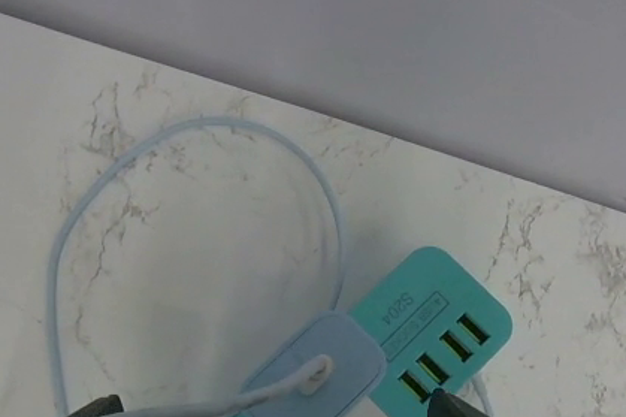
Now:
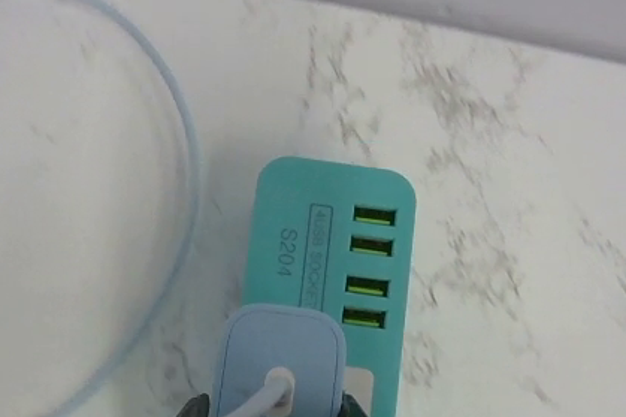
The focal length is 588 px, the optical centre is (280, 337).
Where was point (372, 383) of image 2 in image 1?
moved
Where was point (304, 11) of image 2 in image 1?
[506, 184]
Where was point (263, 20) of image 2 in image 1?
[472, 188]
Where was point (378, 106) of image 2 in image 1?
[553, 271]
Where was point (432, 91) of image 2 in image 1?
[600, 264]
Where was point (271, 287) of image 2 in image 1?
moved
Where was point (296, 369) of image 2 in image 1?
moved
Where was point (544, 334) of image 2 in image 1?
out of view
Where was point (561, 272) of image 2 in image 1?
out of view
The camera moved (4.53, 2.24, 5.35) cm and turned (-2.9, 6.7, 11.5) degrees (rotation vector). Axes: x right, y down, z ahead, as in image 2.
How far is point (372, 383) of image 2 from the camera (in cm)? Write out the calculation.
Same point in image 1: it moved, so can't triangulate
Depth: about 16.3 cm
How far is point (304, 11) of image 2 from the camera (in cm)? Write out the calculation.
Same point in image 1: (506, 184)
Lens distortion: small
With the camera's turn undone = (506, 184) rotated by (2.9, -6.7, -11.5) degrees = (397, 123)
Shift in y = 123 - 11 = 112 px
Pixels from centre = 123 - 337 = -214 px
Depth = (focal length * move down - pixels from centre * move ahead) / shift = (588 * 2.24 - (-214) * 5.35) / 112 = (1317.12 - (-1144.9)) / 112 = 2462.02 / 112 = 22.0 cm
